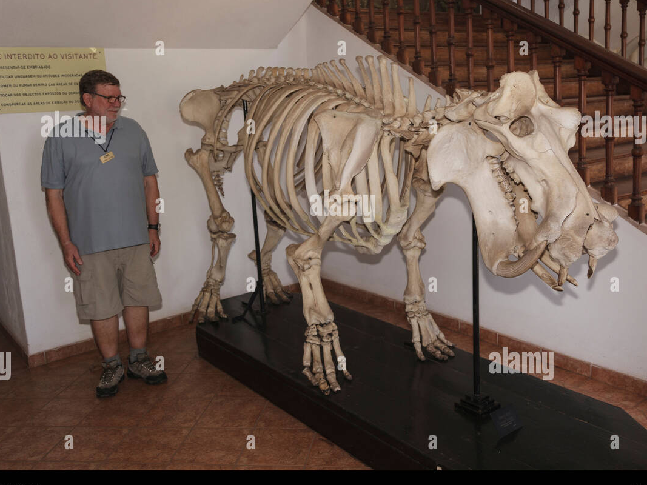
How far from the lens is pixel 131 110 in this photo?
540 cm

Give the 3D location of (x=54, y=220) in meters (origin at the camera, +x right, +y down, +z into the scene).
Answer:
(-1.85, -0.15, 4.30)

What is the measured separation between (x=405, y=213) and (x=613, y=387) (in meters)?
2.09

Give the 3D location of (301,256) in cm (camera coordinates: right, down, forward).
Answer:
(-13, 9, 371)

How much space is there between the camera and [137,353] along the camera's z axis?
15.8ft

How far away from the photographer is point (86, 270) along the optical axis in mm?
4401

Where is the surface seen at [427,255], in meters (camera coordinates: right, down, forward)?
(0.95, 0.12, 5.59)

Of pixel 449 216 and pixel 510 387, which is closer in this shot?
pixel 510 387

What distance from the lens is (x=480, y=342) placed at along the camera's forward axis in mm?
5284

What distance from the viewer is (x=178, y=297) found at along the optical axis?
235 inches

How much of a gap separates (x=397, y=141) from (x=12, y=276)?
343 cm

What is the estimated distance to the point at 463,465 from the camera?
9.26 ft

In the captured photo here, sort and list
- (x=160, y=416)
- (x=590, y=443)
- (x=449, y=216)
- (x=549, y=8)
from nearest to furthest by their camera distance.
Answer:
(x=590, y=443), (x=160, y=416), (x=449, y=216), (x=549, y=8)

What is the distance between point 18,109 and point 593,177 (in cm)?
456

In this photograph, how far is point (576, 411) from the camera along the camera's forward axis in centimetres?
325

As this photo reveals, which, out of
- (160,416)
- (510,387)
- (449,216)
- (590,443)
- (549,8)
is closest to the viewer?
(590,443)

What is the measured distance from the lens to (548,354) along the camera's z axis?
15.4 ft

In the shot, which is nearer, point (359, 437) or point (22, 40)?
point (359, 437)

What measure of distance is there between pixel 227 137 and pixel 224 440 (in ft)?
8.59

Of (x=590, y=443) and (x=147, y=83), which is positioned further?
(x=147, y=83)

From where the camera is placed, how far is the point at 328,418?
12.0 ft

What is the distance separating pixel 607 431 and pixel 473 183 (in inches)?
57.6

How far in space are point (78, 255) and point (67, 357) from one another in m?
1.42
